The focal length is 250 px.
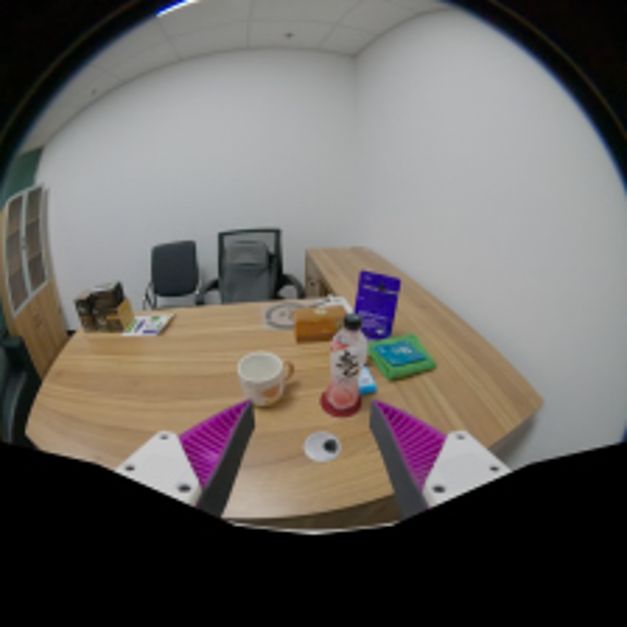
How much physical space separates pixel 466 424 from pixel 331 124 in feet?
6.682

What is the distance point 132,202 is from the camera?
1.387m

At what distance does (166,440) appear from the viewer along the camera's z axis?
0.086m

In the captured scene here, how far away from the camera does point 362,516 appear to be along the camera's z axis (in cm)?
37.9

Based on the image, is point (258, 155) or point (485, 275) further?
point (258, 155)

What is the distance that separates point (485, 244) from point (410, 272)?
0.539 m

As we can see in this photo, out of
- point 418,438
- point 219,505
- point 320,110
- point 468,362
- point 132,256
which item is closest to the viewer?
point 219,505

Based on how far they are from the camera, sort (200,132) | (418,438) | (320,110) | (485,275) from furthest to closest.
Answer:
(320,110)
(200,132)
(485,275)
(418,438)

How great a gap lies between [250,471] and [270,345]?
0.377 m

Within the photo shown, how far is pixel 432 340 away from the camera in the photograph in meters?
0.716

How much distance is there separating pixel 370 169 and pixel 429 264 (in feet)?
2.895

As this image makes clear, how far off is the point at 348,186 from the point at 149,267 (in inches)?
69.19

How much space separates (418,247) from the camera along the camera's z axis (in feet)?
3.734

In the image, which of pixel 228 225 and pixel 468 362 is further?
pixel 228 225

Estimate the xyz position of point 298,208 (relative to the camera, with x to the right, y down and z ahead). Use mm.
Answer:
(-123, -803, 1771)

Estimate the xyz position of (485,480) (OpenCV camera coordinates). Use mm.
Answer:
(62, 61, 54)

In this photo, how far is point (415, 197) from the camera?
107.9 centimetres

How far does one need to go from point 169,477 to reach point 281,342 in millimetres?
631

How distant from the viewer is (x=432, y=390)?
0.526 metres

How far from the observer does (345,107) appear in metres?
1.431

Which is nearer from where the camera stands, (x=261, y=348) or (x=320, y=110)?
(x=261, y=348)

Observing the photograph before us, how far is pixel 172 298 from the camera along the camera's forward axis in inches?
69.44

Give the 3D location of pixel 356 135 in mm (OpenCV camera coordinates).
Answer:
(344, -1420, 1564)
